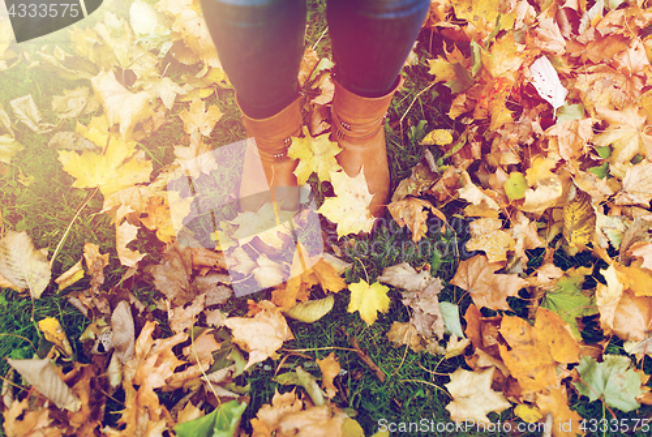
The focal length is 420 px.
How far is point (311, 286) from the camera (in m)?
0.684
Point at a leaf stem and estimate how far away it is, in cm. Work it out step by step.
Pixel: (71, 226)
Edge pixels: (50, 268), (95, 187)
Span in the image = √((95 − 50)² + (268 − 187)²) = 93 px
True span ≈ 16.0 cm
Distance = focal length × true span ÷ span in the image = 420 × 16.0 ÷ 93 = 72.3 cm
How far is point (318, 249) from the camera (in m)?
0.699
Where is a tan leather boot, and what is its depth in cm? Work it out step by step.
Pixel: (364, 140)
Edge pixels: (339, 84), (378, 215)
Span in the image = √((378 − 339)² + (215 − 84)²) = 137 px
True span ≈ 22.1 cm
Distance = focal length × true span ÷ span in the image = 420 × 22.1 ÷ 137 = 67.8 cm
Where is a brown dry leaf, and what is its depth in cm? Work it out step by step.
Pixel: (419, 298)
Edge pixels: (399, 264), (441, 337)
Span in the image = √((441 − 399)² + (337 − 264)²) = 84 px
True span ≈ 13.7 cm
Distance = focal length × true span ÷ span in the image = 420 × 13.7 ÷ 84 = 68.5 cm
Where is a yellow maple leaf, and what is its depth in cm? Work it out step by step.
Pixel: (107, 167)
Edge pixels: (64, 167), (151, 167)
Span in the image = 151 − 64 = 87 px
True span ≈ 14.6 cm
Distance = focal length × true span ÷ span in the image = 420 × 14.6 ÷ 87 = 70.5 cm
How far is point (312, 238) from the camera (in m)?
0.708
